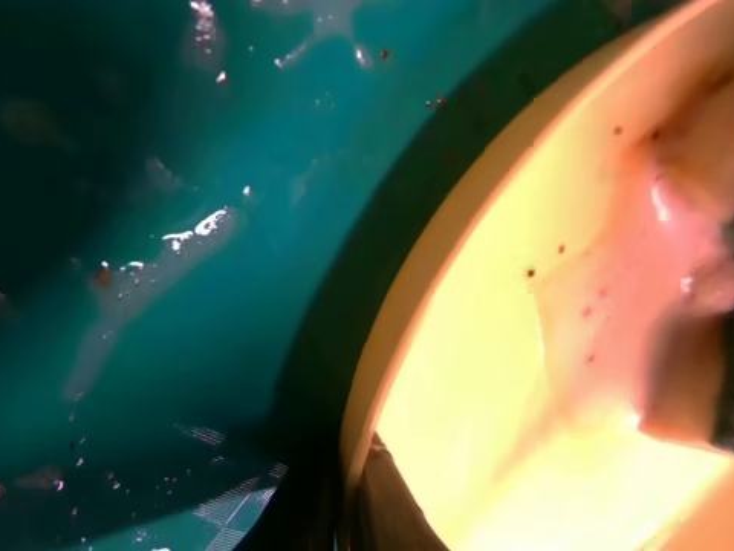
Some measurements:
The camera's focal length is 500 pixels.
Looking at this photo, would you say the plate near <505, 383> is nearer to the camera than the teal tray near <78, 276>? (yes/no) No
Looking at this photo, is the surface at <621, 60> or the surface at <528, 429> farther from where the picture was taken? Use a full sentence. Comparing how far the surface at <621, 60> and the surface at <528, 429> are from the camera, the farther is the surface at <528, 429>.
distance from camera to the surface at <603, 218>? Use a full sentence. The depth at the surface at <603, 218> is 10.5 centimetres.
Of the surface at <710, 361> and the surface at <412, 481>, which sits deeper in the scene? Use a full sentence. Comparing the surface at <412, 481> and the surface at <710, 361>, the more distant object is the surface at <710, 361>.
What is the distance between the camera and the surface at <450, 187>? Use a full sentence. The z-distance from the camera to the surface at <450, 187> is 8.6 centimetres.
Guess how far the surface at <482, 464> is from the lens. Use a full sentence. The surface at <482, 464> lies at roughly 11.1 centimetres from the camera.
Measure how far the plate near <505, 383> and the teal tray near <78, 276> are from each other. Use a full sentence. The actual distance between the plate near <505, 383> and the teal tray near <78, 276> is close to 8.3 centimetres.
